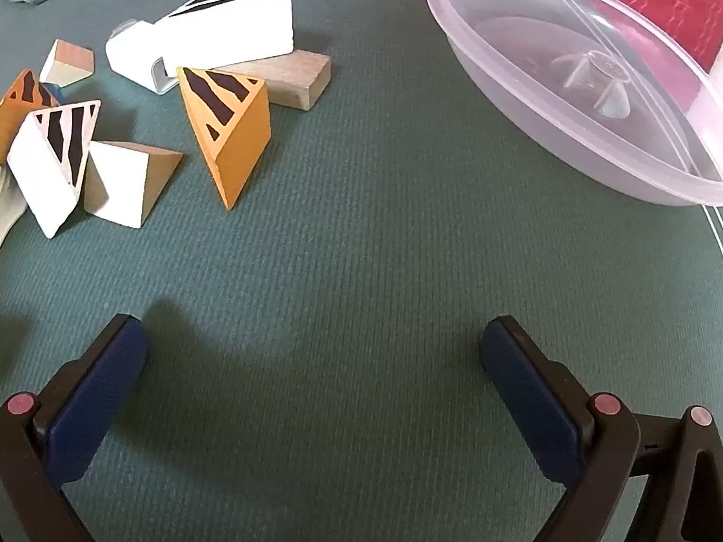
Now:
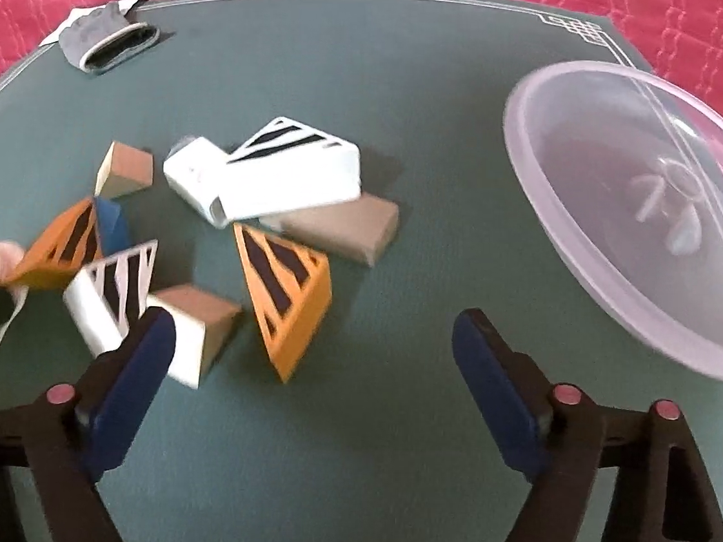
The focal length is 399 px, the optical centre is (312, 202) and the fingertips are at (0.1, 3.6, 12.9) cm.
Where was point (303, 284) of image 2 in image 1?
[243, 98]
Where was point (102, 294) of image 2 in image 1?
[47, 137]
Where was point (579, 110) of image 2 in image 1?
[499, 1]
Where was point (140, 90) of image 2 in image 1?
[78, 9]
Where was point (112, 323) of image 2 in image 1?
[55, 164]
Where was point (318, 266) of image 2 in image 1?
[258, 84]
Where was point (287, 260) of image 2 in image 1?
[226, 84]
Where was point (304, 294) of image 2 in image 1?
[244, 104]
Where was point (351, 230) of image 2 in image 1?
[286, 74]
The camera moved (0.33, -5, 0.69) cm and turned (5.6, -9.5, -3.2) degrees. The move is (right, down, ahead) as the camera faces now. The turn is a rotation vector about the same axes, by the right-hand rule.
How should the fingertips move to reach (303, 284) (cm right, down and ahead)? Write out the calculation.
Match in image 1: (243, 98)
Lens distortion: small
Corrected for the turn = (243, 98) rotated by (-5.6, 9.5, 3.2) degrees = (315, 138)
Parallax in y = 138 − 284 = -146 px
Pixels from centre = 138 − 202 = -64 px
Depth = (focal length × move down − pixels from centre × move ahead) ÷ parallax = (399 × (-5) − (-64) × 0.69) ÷ (-146) = (-1995 − (-44.16)) ÷ (-146) = -1950.84 ÷ (-146) = 13.4 cm
Right of the camera = (x − centre x) × depth ÷ focal length = (303 − 312) × 13.4 ÷ 399 = -0.3 cm
Down from the camera = (y − centre y) × depth ÷ focal length = (284 − 202) × 13.4 ÷ 399 = 2.8 cm
From the fingertips = (right, down, depth) − fingertips = (-0.3, 2.8, 13.4) − (0.1, 3.6, 12.9) = (-0.4, -0.8, 0.5) cm
Is that point where the fingertips would close? maybe
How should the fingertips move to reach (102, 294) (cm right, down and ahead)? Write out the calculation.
Match in image 1: (47, 137)
Lens distortion: too large to triangulate
Estimated depth ≈ 12.9 cm
Right of the camera ≈ -7.7 cm
Down from the camera ≈ 3.4 cm
From the fingertips = (right, down, depth) − fingertips = (-7.7, 3.4, 12.9) − (0.1, 3.6, 12.9) = (-7.8, -0.2, 0.0) cm
Is that point where the fingertips would close? no
